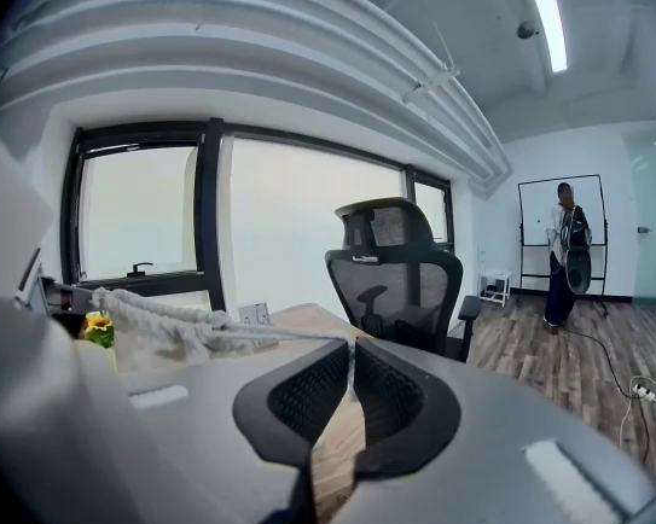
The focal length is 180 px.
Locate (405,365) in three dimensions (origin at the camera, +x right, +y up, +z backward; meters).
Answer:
(0.034, -0.048, -0.073)

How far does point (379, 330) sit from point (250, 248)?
0.830 meters

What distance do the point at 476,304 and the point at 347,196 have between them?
110.5 cm

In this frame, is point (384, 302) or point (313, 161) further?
point (313, 161)

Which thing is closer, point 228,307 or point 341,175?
point 228,307

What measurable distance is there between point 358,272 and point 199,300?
87.7cm

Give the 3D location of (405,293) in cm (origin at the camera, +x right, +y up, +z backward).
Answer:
(23.7, -10.2, -52.8)

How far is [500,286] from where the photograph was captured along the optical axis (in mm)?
1941

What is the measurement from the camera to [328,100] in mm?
836

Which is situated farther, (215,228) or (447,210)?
(447,210)

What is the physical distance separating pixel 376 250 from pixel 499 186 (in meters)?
2.882

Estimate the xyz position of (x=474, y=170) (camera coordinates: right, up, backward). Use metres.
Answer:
(1.930, 1.213, -1.789)

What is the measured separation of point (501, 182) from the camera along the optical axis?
1780mm

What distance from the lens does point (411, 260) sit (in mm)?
461

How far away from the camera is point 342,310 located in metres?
1.363

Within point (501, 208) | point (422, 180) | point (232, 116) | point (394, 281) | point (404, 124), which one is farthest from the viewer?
point (501, 208)

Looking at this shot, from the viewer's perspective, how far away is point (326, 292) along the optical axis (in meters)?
1.299

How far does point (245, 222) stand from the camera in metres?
1.026

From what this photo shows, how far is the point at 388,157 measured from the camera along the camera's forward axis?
1.398m

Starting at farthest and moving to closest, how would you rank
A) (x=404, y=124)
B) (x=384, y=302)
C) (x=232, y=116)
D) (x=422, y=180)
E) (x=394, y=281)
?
(x=422, y=180)
(x=404, y=124)
(x=232, y=116)
(x=384, y=302)
(x=394, y=281)

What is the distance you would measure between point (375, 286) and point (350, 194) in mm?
954

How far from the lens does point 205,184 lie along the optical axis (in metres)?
0.822

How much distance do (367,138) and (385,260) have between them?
1.058m
